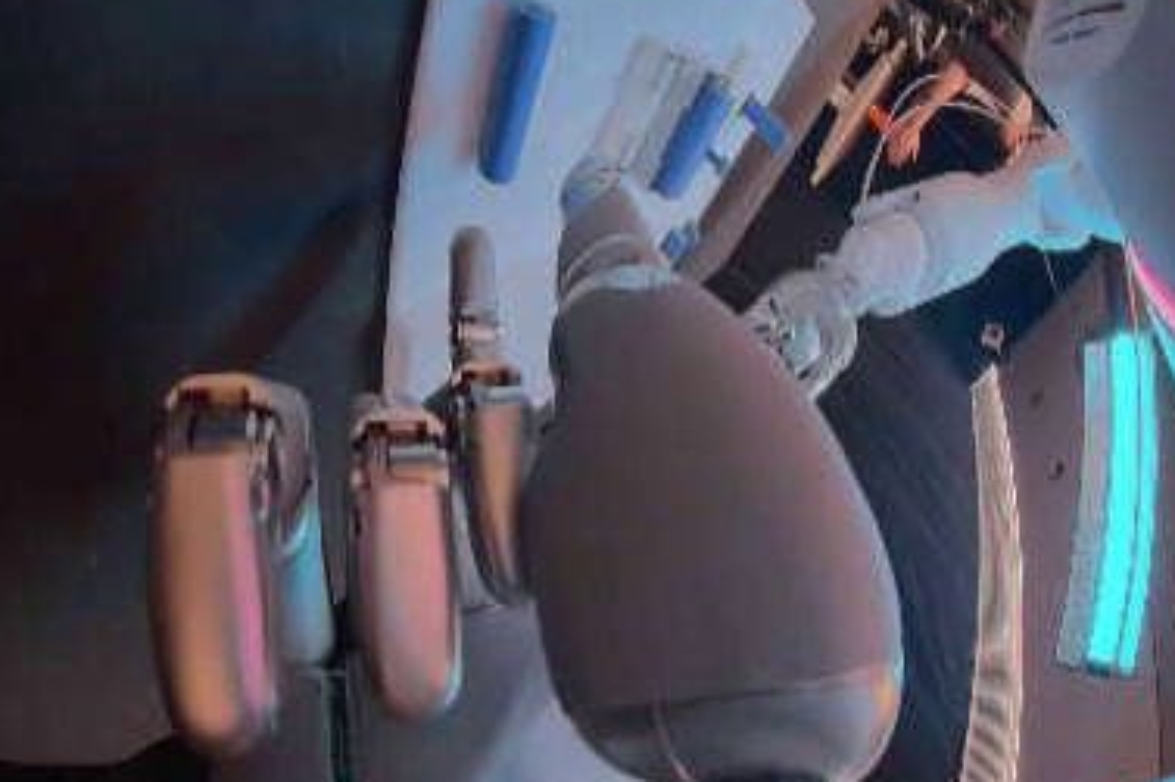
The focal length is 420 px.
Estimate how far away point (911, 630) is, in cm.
103.8
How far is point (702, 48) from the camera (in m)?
0.21
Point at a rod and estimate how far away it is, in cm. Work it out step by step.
Position in the image: (518, 88)
Edge pixels: (493, 178), (533, 5)
Apparent size = sqrt((533 - 493)**2 + (178 - 5)**2) = 178 px
Physical size ~ 4.9 cm
Depth = focal length * physical size / apparent size = 420 * 4.9 / 178 = 11.6 cm
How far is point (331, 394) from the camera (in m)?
0.17
